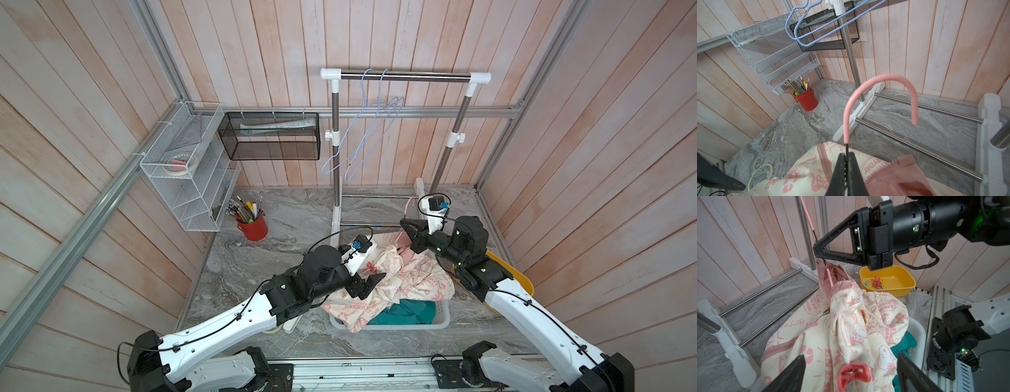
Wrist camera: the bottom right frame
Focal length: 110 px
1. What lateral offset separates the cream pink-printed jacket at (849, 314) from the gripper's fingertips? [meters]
left: 0.002
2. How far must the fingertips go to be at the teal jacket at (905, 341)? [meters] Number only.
0.205
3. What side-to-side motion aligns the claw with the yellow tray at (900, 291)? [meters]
right: 0.212
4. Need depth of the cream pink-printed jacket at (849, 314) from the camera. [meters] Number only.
0.164
